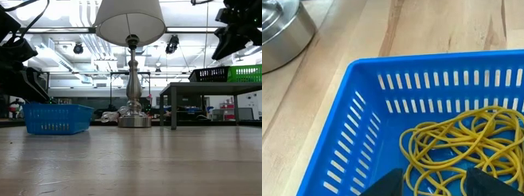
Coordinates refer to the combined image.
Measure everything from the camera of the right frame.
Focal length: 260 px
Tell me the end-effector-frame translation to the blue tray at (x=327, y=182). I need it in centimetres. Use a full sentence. The arm brings its fingertips to the blue tray at (x=327, y=182) by translating the gripper 6.0 centimetres to the left, 2.4 centimetres down and 3.6 centimetres forward.
